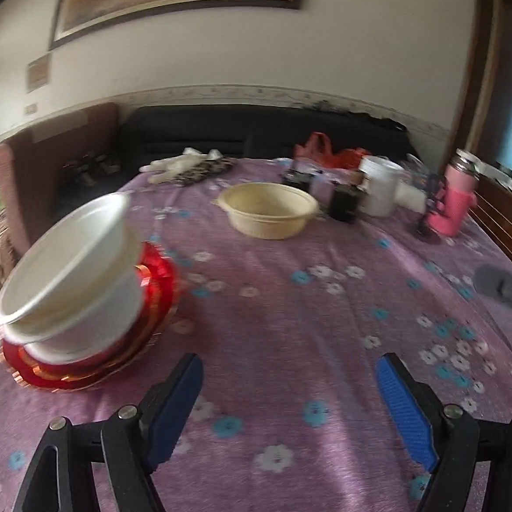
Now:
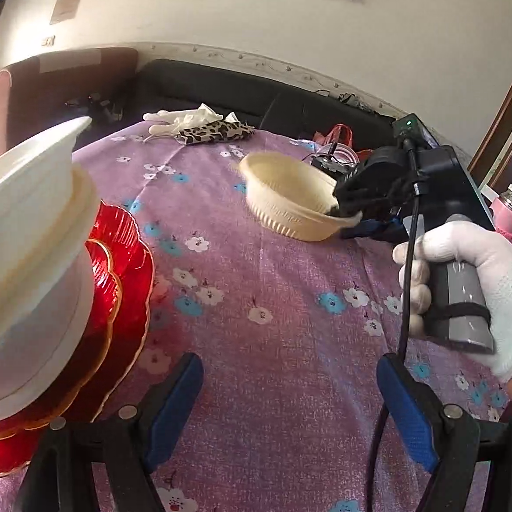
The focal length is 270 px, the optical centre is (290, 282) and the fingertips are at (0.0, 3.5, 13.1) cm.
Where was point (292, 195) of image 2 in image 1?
[264, 211]
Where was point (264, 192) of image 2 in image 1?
[241, 216]
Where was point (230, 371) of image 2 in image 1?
[231, 325]
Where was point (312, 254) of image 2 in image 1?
[286, 247]
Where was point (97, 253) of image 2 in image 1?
[141, 271]
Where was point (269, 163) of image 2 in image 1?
[243, 193]
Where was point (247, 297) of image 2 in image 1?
[240, 283]
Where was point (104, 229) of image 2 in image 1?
[143, 257]
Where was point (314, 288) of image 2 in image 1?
[288, 269]
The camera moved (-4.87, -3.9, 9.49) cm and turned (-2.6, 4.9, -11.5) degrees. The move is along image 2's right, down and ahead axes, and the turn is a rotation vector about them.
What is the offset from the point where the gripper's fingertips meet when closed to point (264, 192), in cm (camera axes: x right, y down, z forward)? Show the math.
Same point in image 1: (241, 216)
Lens distortion: small
Corrected for the turn = (241, 216) rotated by (2.6, -4.9, 11.5) degrees = (232, 191)
Shift in x = 232 - 264 = -32 px
Pixels from centre = 232 - 290 = -58 px
Depth = (focal length * move right - pixels from centre * move ahead) / shift = (270 * (-4.87) - (-58) * 9.49) / (-32) = (-1314.9 - (-550.42)) / (-32) = -764.48 / (-32) = 23.9 cm
Right of the camera ~ -2.4 cm
Down from the camera ~ -8.3 cm
Offset = (right, down, depth) - fingertips = (-2.4, -8.3, 23.9) - (0.0, 3.5, 13.1) = (-2.4, -11.8, 10.8) cm
Between the fingers? no
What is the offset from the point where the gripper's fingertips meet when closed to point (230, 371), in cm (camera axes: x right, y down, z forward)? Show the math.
Same point in image 1: (231, 325)
Lens distortion: small
Corrected for the turn = (231, 325) rotated by (2.6, -4.9, 11.5) degrees = (200, 298)
Shift in y = 298 - 371 = -73 px
Pixels from centre = 298 - 282 = 16 px
Depth = (focal length * move down - pixels from centre * move ahead) / shift = (270 * (-3.9) - 16 * 9.49) / (-73) = (-1053 - 151.84) / (-73) = -1204.84 / (-73) = 16.5 cm
Right of the camera ~ -3.8 cm
Down from the camera ~ 5.7 cm
Offset = (right, down, depth) - fingertips = (-3.8, 5.7, 16.5) - (0.0, 3.5, 13.1) = (-3.8, 2.2, 3.4) cm
Between the fingers? no
